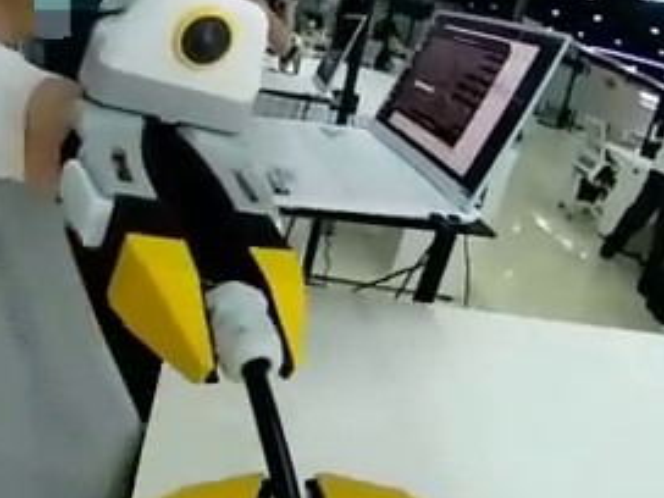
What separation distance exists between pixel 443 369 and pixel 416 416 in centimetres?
9.6

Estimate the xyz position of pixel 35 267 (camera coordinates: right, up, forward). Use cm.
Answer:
(-18.8, -1.2, 28.8)

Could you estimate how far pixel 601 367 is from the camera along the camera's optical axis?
651 mm

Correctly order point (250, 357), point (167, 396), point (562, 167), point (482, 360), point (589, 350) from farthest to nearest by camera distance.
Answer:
point (562, 167)
point (589, 350)
point (482, 360)
point (167, 396)
point (250, 357)

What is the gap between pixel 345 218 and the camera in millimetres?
545

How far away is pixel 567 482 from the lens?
435mm

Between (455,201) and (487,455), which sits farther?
(455,201)

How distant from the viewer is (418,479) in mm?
409

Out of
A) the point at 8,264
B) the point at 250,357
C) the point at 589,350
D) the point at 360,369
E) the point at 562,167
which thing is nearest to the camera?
the point at 250,357

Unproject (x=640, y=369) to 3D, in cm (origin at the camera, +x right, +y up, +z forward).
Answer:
(47.3, -18.2, 66.6)

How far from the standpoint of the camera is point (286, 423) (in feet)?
1.430

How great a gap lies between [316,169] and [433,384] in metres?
0.292

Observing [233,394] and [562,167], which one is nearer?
[233,394]

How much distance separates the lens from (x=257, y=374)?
0.137 m

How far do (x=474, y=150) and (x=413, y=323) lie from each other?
23.0cm

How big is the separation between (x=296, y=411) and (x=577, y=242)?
3.691 meters

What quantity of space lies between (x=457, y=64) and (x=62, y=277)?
60.8 centimetres

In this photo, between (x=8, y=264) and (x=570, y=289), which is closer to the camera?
(x=8, y=264)

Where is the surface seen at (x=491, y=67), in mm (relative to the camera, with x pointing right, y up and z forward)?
(215, 241, 632)

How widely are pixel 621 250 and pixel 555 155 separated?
167.6 centimetres

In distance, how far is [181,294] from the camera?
0.146 metres

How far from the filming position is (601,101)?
4762 millimetres

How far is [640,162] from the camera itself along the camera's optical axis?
127.84 inches
